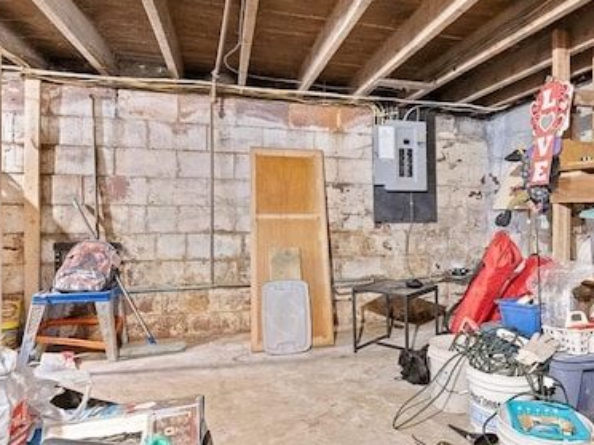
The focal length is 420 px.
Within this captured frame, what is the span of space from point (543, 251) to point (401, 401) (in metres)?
2.04

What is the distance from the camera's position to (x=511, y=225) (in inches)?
149

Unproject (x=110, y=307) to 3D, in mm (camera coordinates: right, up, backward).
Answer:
(-1350, -636, -3380)

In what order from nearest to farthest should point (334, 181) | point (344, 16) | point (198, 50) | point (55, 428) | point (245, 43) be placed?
1. point (55, 428)
2. point (344, 16)
3. point (245, 43)
4. point (198, 50)
5. point (334, 181)

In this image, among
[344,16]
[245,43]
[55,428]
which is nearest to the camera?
[55,428]

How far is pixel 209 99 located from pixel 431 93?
216 centimetres

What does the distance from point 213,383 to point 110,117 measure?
2.38 meters

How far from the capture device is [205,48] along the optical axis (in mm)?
3368

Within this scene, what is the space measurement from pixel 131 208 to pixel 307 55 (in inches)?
77.7

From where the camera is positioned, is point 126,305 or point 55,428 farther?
point 126,305

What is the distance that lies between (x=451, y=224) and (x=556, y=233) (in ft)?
5.17

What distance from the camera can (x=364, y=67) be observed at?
349 cm

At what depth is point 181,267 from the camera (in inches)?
154

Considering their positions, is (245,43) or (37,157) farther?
(37,157)

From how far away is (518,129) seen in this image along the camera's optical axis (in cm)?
376

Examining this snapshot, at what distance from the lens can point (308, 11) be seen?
262 cm

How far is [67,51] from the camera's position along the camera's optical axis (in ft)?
11.8

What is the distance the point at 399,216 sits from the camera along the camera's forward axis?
162 inches

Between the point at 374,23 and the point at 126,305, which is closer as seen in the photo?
the point at 374,23

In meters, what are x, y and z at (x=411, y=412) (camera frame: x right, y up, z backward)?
(0.66, -1.09, -2.29)

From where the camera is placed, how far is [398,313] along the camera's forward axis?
13.6ft

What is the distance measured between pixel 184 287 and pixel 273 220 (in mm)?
982

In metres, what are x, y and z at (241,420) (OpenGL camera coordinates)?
(-0.28, -1.09, -2.35)
